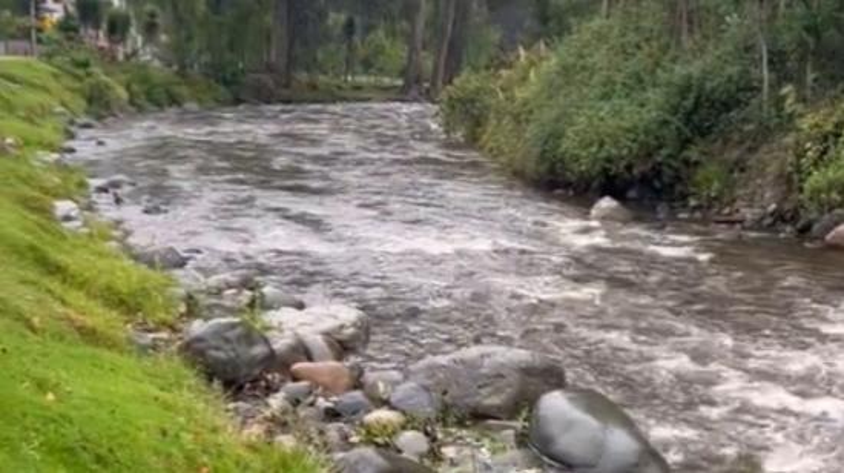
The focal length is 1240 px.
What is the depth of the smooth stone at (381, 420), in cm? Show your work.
Endpoints: (361, 423), (406, 419)
Actual size ≈ 36.0 cm
Size in pixels = √((406 - 361)² + (423 - 419)²) = 45 px
Distance from the camera = focal length × actual size / size in pixels = 1240 × 36.0 / 45 = 992.0 cm
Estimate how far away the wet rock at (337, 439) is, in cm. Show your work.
Endpoints: (337, 421), (337, 453)
Actual size ≈ 24.8 cm
Size in pixels = 453 - 421 = 32 px
Distance from the camera = focal length × actual size / size in pixels = 1240 × 24.8 / 32 = 961.0 cm
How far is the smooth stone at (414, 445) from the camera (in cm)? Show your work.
Endpoints: (393, 443), (429, 443)
Actual size ≈ 28.5 cm
Size in pixels = 429 - 393 = 36 px
Distance from the camera = focal length × actual size / size in pixels = 1240 × 28.5 / 36 = 981.7 cm
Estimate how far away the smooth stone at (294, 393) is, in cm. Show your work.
Endpoints: (286, 400), (309, 382)
Actual size ≈ 25.7 cm
Size in pixels = √((309 - 286)² + (400 - 382)²) = 29 px
Distance from the camera = focal length × actual size / size in pixels = 1240 × 25.7 / 29 = 1098.9 cm
